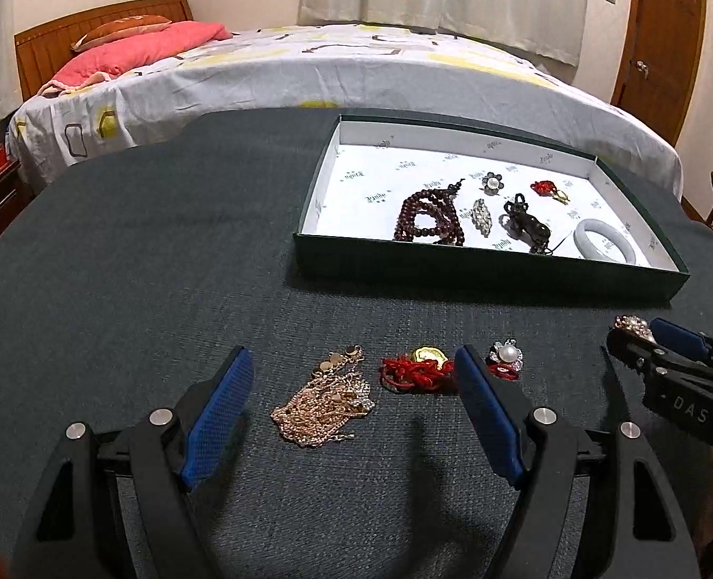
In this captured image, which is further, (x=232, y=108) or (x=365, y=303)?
(x=232, y=108)

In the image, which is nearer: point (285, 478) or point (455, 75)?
point (285, 478)

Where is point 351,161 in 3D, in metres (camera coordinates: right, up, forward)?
(-0.005, 0.125, 0.302)

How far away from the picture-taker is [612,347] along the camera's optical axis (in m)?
0.159

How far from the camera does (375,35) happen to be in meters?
0.909

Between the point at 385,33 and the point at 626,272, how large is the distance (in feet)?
4.341

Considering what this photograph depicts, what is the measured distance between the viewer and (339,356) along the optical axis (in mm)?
163

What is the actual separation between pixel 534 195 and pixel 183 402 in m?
0.328

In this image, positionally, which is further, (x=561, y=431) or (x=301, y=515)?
(x=301, y=515)

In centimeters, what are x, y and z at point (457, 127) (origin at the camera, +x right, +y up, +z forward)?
(11.0, 17.4, 30.7)

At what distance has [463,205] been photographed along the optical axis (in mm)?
259

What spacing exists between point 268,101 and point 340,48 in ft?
0.783

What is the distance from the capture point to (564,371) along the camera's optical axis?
158 mm

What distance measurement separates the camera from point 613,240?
23.7 cm

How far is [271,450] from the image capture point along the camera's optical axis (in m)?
0.130

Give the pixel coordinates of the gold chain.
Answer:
(325, 404)

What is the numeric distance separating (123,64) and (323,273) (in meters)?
1.134

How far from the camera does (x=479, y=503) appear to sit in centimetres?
11.4
